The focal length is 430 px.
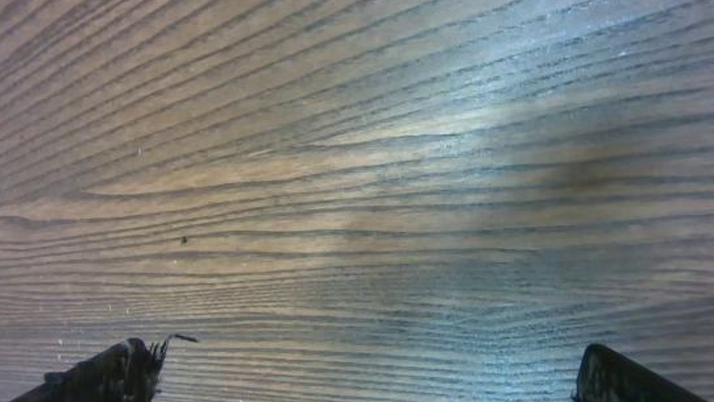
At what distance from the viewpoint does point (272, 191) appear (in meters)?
0.19

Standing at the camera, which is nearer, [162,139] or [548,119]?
[548,119]

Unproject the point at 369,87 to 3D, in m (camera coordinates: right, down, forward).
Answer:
(0.005, -0.043, 0.164)

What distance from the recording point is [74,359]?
259 mm

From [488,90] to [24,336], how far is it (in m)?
0.31

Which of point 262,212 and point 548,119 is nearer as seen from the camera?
point 548,119

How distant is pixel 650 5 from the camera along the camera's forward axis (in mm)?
126

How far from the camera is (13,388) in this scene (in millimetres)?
287

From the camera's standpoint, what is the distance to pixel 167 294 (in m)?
0.22

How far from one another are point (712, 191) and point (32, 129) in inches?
12.22

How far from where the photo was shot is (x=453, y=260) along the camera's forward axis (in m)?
0.16

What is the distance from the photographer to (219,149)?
19.4 cm

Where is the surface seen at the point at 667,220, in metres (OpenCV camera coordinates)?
(0.100, 0.006, 0.133)

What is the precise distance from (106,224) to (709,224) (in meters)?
0.26

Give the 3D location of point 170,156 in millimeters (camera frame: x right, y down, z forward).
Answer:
(-88, -21, 205)

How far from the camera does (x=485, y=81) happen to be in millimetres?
147

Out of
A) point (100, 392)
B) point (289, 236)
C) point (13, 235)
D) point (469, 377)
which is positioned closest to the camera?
point (100, 392)

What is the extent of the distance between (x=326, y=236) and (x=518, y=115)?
8.9 cm

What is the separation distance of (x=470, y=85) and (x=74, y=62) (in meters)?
0.20

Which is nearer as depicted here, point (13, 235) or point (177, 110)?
point (177, 110)

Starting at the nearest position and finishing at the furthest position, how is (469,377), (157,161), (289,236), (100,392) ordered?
(100,392) < (469,377) < (289,236) < (157,161)

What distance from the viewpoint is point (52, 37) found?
0.22 m
